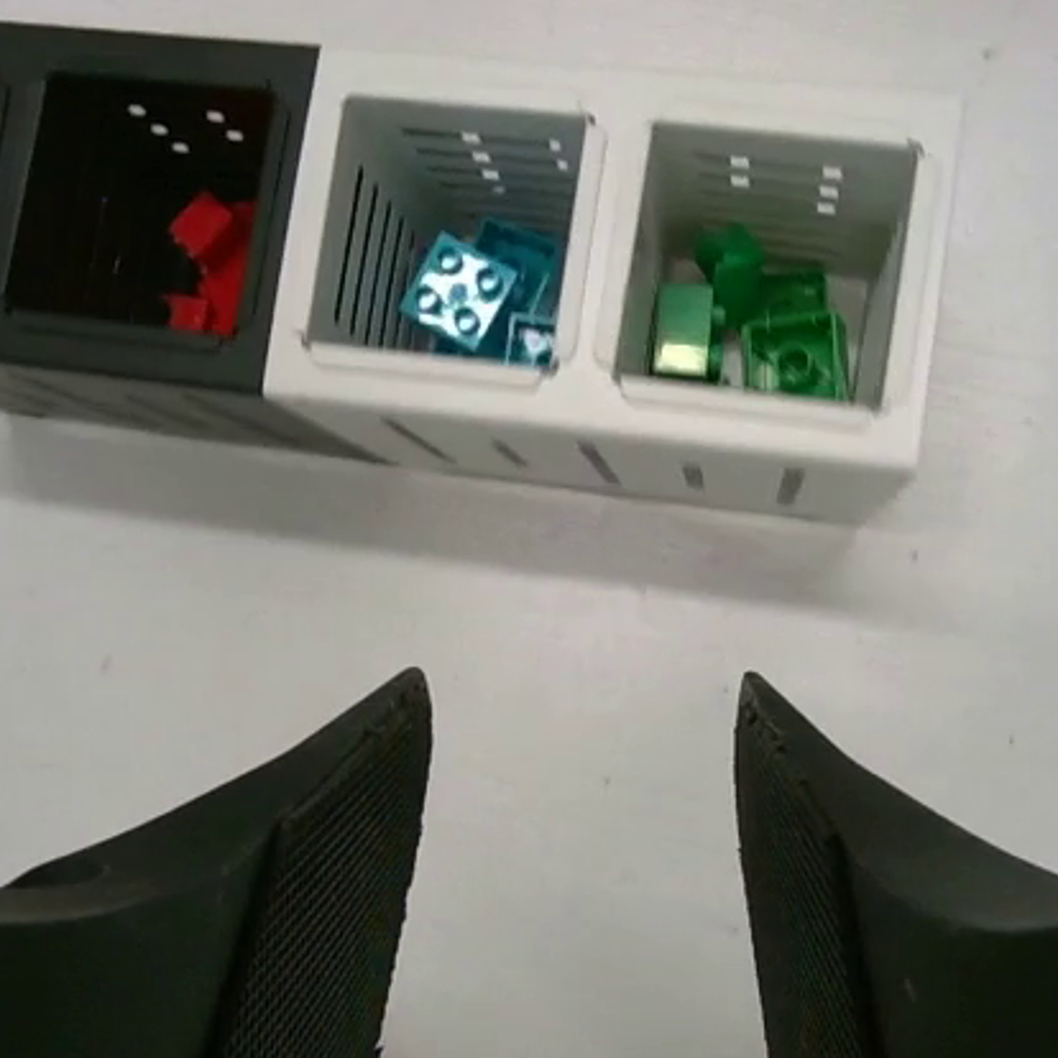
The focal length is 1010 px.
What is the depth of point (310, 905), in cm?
9.2
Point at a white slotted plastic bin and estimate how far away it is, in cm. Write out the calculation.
Position in the image: (617, 162)
Endpoints: (289, 234), (935, 315)
Apparent span = √((935 - 289)² + (315 - 234)²) = 651 px
True span ≈ 18.6 cm
Distance from the camera = focal length × true span / apparent span = 1010 × 18.6 / 651 = 28.9 cm
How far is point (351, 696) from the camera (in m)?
0.42
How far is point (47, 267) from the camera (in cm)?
31.7
